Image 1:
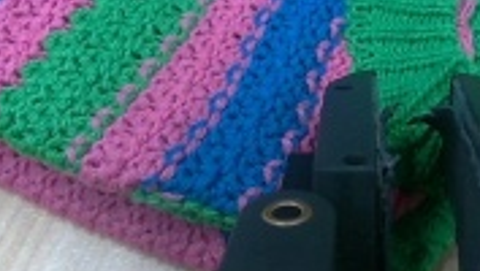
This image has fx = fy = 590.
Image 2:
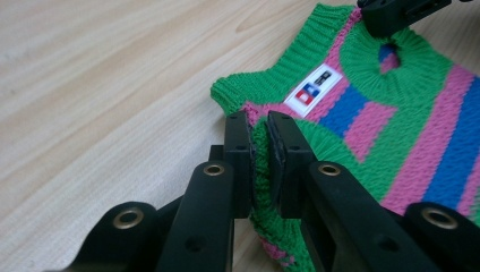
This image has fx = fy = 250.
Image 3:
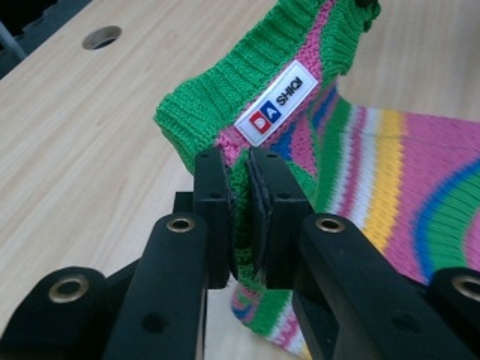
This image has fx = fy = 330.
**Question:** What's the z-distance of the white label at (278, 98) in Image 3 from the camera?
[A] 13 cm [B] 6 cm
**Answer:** [A] 13 cm

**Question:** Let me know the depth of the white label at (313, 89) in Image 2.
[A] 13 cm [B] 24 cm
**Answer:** [A] 13 cm

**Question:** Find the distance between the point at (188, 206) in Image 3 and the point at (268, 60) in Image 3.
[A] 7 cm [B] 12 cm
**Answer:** [A] 7 cm

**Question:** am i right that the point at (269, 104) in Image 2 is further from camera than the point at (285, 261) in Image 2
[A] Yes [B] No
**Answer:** [A] Yes

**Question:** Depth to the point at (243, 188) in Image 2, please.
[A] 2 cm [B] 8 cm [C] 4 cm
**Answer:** [B] 8 cm

